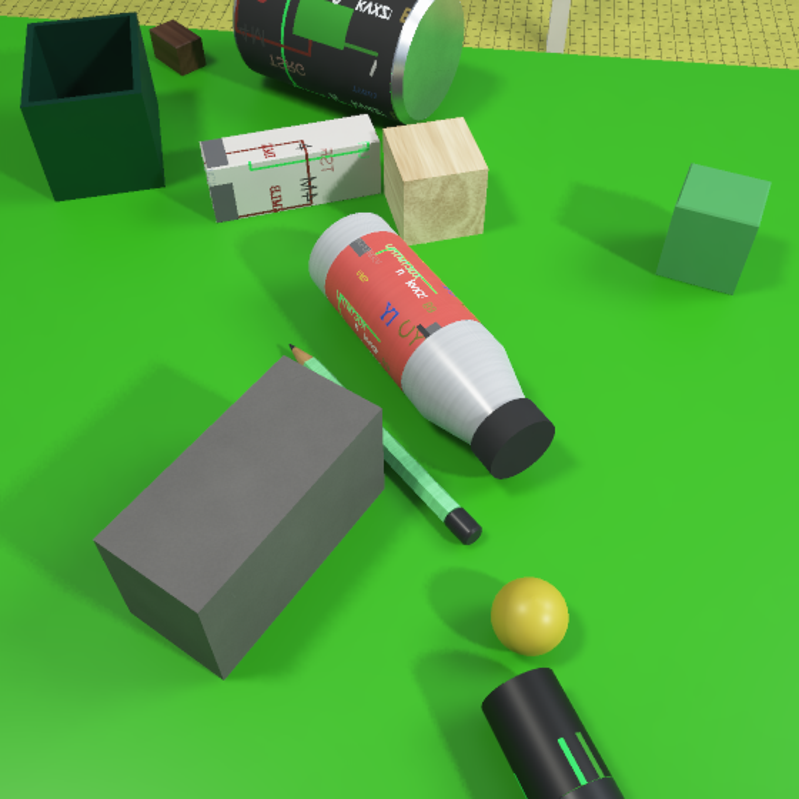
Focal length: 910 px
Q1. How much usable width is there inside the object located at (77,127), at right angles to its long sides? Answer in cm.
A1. 4.9

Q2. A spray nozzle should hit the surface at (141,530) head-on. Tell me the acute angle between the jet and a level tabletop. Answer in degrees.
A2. 90

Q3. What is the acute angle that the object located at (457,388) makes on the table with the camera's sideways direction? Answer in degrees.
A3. 58

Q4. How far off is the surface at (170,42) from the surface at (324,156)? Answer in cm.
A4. 15.9

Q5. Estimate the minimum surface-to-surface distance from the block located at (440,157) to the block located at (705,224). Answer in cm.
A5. 8.6

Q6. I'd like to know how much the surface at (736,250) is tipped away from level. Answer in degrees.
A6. 90

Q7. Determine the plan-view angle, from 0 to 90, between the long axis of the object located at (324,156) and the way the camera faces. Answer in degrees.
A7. 75

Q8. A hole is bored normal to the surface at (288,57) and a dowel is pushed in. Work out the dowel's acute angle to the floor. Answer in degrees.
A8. 3

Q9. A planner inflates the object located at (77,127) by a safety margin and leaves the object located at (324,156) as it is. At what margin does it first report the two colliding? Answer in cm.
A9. 2.5

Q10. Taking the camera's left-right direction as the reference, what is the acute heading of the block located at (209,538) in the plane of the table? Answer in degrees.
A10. 55

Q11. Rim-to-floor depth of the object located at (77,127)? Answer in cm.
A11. 5.2

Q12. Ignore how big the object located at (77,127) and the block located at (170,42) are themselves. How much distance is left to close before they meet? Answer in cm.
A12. 3.0

